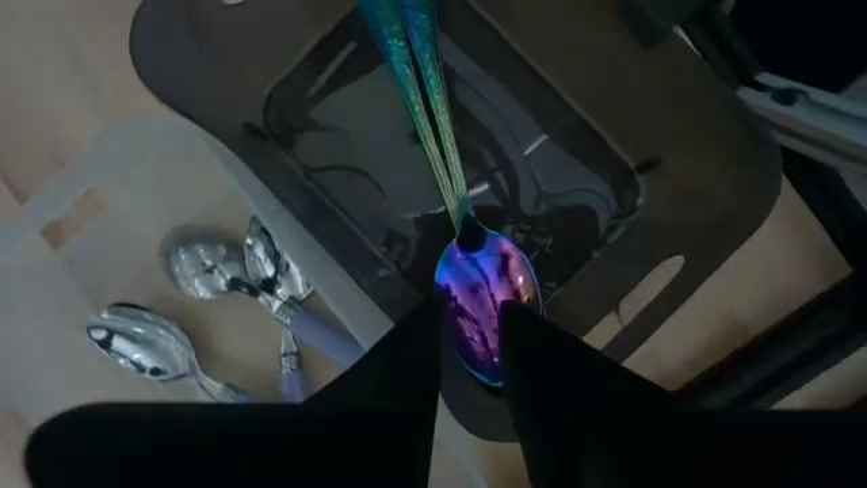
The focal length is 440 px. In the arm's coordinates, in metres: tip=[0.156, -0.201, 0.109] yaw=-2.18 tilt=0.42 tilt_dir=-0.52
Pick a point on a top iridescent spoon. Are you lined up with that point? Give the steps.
Top iridescent spoon: pixel (484, 277)
Spot straight below the gripper: (470, 310)
Gap right in the image ≈ 0.005 m
Gap up in the image ≈ 0.012 m
Image right, in the arm's axes = (cos(yaw), sin(yaw)) = (cos(-2.18), sin(-2.18)) = (-0.572, -0.820)
Image up, in the arm's axes = (-sin(yaw), cos(yaw)) = (0.820, -0.572)
Move = gap right * image right + gap up * image up = 0.005 * (-0.572, -0.820) + 0.012 * (0.820, -0.572) = (0.007, -0.011) m
New position = tip + move = (0.156, -0.201) + (0.007, -0.011) = (0.163, -0.212) m
Length of the move = sqrt(0.007^2 + (-0.011)^2) = 0.013 m
Lined up (within 0.02 m)? 0.013 < 0.02, so yes
